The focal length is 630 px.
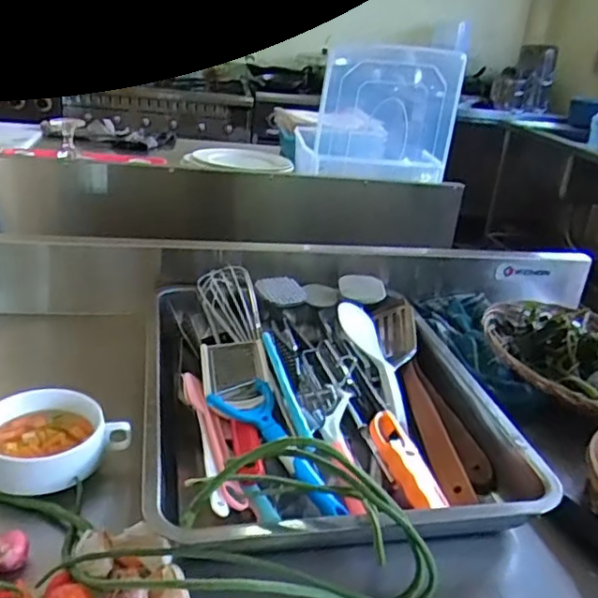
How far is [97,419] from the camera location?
0.56m

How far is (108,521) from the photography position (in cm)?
56.6

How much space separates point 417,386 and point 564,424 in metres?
0.16

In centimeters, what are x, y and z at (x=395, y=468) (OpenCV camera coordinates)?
(8.7, 15.3, 56.6)

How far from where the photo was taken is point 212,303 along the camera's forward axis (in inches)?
29.97

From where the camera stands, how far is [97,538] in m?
0.46

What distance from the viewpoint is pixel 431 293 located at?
0.92 meters

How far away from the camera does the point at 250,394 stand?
1.985ft

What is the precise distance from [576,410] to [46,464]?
523 mm

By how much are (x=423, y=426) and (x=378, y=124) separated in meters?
1.09

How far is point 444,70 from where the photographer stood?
126.0 centimetres

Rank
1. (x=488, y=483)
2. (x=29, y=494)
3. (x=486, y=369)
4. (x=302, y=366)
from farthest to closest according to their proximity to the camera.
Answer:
(x=486, y=369) > (x=302, y=366) > (x=488, y=483) > (x=29, y=494)

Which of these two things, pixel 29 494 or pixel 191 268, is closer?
pixel 29 494

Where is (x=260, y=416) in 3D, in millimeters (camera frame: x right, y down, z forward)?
(-35, 107, 568)

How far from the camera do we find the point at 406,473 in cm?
55.6

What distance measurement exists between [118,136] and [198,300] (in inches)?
46.92

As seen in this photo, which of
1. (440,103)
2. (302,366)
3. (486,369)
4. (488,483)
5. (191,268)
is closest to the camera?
(488,483)

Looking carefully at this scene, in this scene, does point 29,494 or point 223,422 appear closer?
point 29,494

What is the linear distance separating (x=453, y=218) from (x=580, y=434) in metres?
0.77

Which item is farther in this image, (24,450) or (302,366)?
(302,366)

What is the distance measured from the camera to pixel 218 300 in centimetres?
76.0

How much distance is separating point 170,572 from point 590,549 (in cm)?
35.4

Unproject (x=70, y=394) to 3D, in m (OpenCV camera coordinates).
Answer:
(-0.204, 0.085, 0.559)
